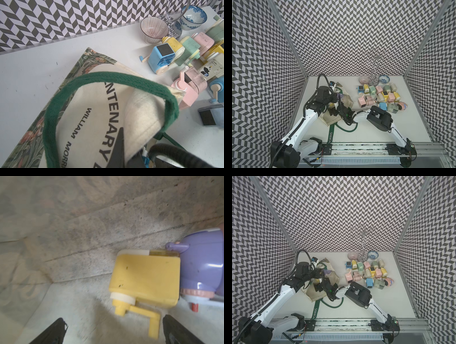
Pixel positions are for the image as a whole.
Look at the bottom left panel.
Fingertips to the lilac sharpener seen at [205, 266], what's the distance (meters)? 0.124 meters
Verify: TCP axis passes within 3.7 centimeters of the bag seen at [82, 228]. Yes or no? No
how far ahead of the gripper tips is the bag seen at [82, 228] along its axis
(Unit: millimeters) 139 millimeters
